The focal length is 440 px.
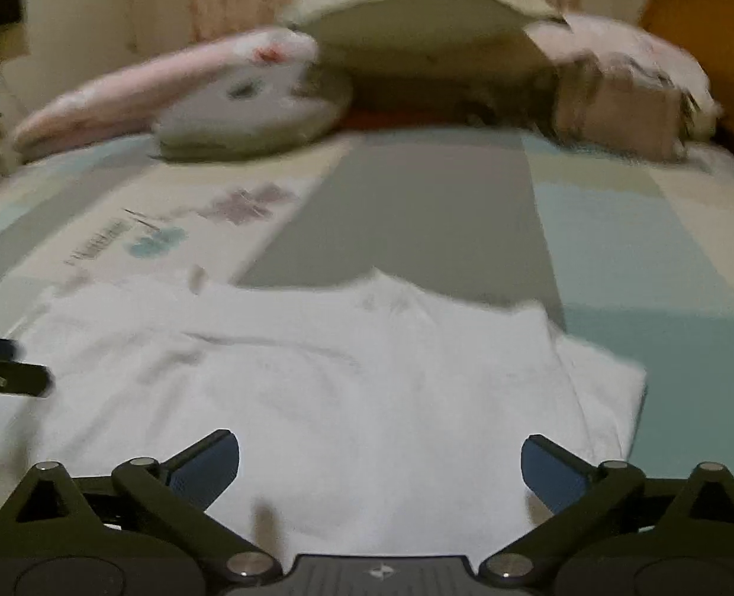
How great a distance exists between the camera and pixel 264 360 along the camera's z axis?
8.99 inches

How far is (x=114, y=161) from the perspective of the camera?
0.76 meters

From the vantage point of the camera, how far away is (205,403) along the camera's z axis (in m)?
0.21

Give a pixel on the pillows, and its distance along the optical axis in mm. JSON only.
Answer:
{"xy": [427, 29], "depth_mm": 605}

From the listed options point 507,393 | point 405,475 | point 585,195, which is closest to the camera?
point 405,475

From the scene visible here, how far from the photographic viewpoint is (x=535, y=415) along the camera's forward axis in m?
0.19

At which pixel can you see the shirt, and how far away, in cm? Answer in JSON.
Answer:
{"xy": [338, 390], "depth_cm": 20.8}

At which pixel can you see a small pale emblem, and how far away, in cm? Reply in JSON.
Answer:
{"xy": [380, 572], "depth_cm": 5.3}

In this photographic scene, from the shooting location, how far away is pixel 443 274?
12.55 inches

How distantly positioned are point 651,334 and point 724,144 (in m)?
0.80

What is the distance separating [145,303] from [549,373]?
27.0cm

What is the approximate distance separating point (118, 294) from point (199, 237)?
12.5 centimetres

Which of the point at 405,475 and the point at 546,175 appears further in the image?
the point at 546,175

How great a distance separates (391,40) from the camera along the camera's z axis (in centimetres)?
64.4

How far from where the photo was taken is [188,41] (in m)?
2.28

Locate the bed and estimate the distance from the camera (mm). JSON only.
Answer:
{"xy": [693, 295], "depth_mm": 275}

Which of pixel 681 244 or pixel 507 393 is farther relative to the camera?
pixel 681 244

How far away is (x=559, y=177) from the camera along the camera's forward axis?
1.578 ft

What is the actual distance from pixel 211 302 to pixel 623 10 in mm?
2612

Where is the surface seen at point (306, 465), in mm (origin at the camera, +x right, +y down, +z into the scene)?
(-26, 71, 176)

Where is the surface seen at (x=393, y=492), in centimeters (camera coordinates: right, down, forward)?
(1.0, 7.6, 16.1)
